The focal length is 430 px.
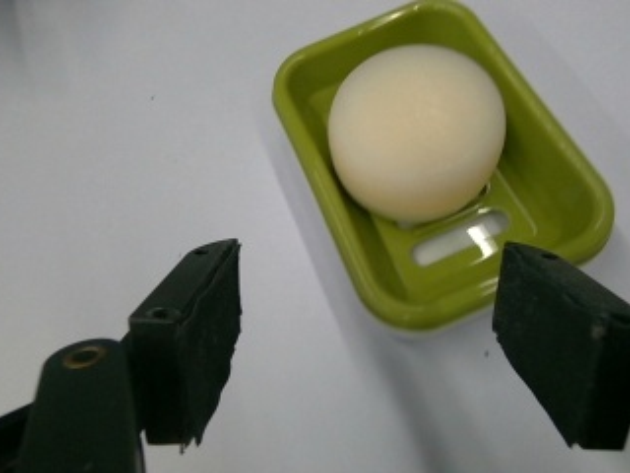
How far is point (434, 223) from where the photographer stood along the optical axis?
0.174 metres

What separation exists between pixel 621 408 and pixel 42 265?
0.766 ft

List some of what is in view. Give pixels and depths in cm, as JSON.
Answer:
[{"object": "dish", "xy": [294, 89], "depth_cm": 18.7}, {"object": "soap", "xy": [416, 127], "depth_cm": 14.8}]

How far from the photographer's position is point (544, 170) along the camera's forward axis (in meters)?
0.159

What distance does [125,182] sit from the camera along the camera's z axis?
0.726 ft

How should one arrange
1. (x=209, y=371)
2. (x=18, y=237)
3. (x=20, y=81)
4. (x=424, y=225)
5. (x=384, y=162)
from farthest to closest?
(x=20, y=81) > (x=18, y=237) > (x=424, y=225) > (x=384, y=162) > (x=209, y=371)

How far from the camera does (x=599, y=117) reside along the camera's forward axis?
0.191 meters

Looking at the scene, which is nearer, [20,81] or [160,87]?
[160,87]

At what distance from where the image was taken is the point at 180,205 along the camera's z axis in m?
0.211

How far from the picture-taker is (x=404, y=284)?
16.7 cm

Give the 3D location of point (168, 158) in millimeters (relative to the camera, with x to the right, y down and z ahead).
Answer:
(-75, -40, 222)

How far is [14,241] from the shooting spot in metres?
0.220

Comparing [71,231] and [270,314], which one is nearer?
[270,314]

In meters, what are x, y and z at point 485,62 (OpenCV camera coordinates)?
(0.070, -0.071, 0.172)

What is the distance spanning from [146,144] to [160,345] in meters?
0.185

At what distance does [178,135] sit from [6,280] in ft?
0.360

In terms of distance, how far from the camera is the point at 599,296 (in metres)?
0.072

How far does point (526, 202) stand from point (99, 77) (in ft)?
0.787
